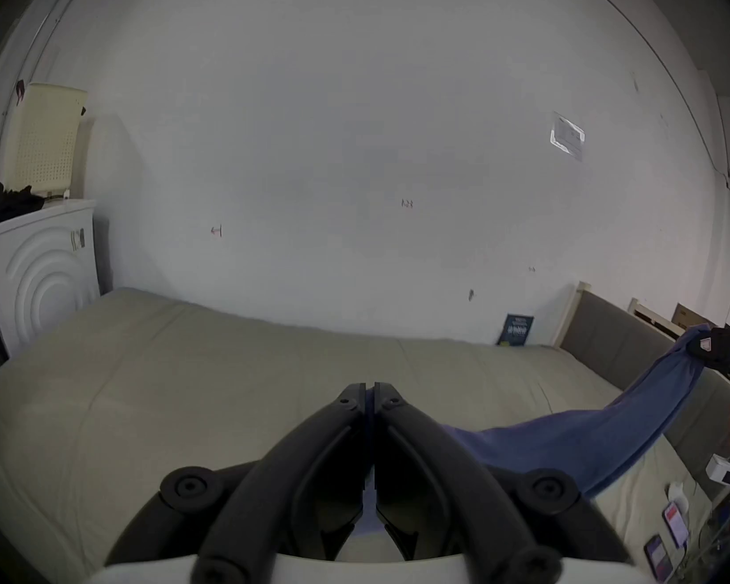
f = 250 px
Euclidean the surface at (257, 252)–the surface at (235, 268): 11cm.
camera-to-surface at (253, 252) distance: 82cm.
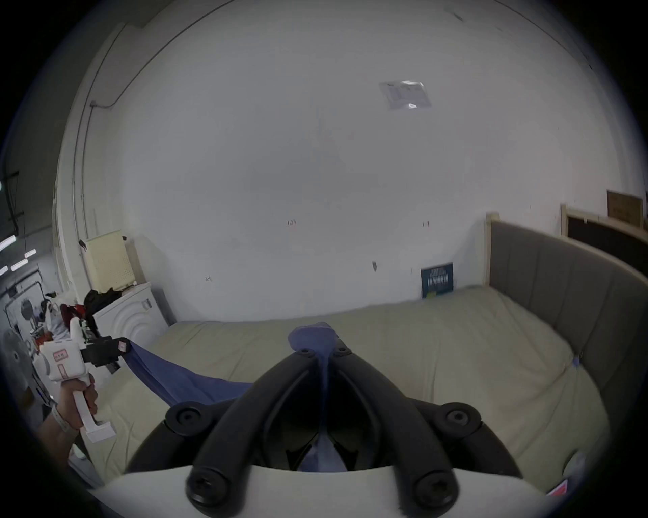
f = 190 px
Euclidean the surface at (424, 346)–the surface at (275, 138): 106cm.
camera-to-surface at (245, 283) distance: 103cm.
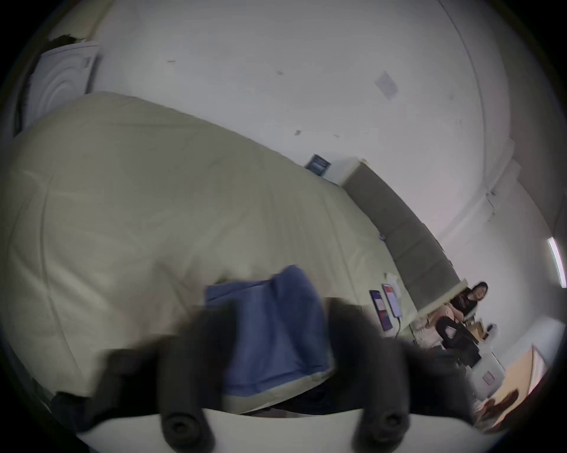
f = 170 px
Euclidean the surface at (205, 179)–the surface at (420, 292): 109cm.
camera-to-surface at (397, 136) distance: 119cm.
